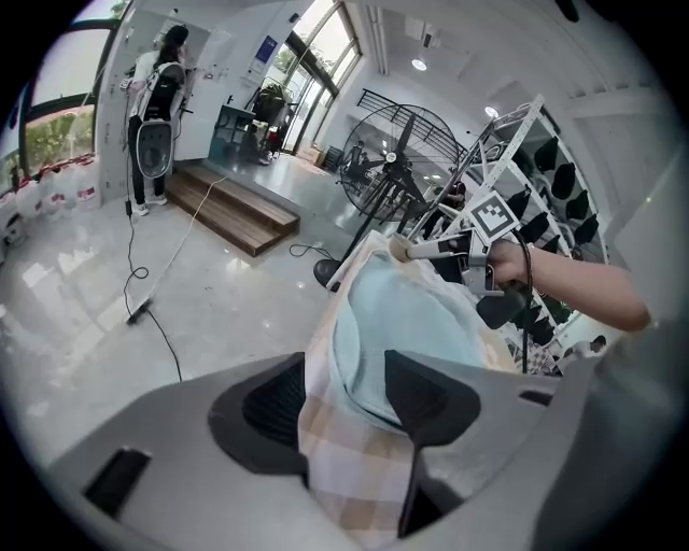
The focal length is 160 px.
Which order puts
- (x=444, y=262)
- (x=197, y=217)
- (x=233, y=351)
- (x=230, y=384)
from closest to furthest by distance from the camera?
(x=230, y=384) → (x=444, y=262) → (x=233, y=351) → (x=197, y=217)

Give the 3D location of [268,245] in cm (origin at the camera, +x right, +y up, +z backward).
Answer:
(-67.1, 23.2, -132.4)

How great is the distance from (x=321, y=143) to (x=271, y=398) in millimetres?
5960

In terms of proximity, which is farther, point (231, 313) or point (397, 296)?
point (231, 313)

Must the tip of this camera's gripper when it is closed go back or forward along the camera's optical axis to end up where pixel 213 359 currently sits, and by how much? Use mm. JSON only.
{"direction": "forward", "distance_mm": 491}

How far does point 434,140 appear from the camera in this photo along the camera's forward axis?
13.793 ft

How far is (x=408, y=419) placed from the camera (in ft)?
0.246

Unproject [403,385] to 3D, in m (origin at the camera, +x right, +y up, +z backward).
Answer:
(0.035, -0.069, -0.084)

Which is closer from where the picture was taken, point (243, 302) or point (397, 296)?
point (397, 296)

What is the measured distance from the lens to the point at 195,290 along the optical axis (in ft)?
2.560

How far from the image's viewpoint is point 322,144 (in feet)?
14.156

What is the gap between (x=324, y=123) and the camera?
3975mm

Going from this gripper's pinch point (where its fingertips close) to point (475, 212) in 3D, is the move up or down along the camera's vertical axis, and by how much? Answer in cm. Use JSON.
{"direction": "up", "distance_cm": 14.6}

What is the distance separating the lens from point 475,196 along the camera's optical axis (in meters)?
0.723

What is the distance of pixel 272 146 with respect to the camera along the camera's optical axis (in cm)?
283.0

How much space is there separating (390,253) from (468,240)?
0.272 metres

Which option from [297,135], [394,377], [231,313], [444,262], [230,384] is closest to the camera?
[230,384]

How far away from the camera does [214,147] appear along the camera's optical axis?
1.561 metres

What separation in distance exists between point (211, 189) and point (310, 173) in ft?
7.737

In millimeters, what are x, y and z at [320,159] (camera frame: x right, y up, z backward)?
(-778, 3428, -4326)

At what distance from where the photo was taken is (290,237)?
163.4 cm

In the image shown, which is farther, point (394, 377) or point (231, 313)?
point (231, 313)

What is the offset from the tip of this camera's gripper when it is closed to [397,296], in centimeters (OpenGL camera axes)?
(9.0, 0.8, -18.8)

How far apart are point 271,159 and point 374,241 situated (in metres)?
3.570

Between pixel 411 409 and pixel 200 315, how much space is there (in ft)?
3.488

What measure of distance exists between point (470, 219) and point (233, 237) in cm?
145.8

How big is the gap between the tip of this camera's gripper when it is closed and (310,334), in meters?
0.972
